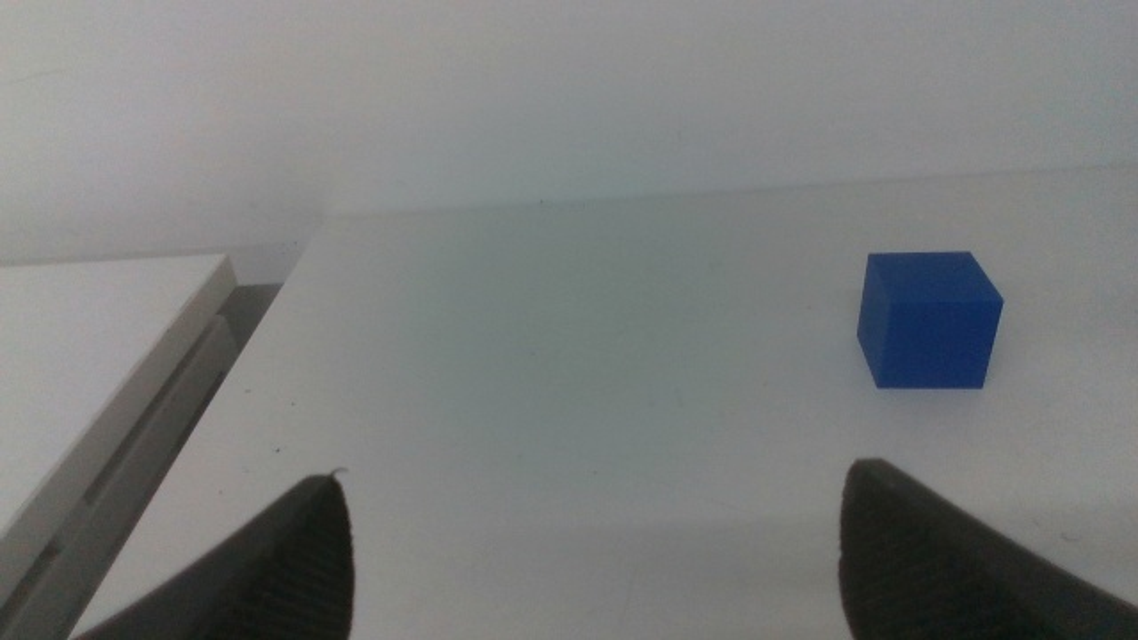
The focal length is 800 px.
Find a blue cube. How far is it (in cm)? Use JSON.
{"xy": [930, 296], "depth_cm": 38.5}
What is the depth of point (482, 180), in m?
0.631
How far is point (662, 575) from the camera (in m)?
0.324
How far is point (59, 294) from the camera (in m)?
0.570
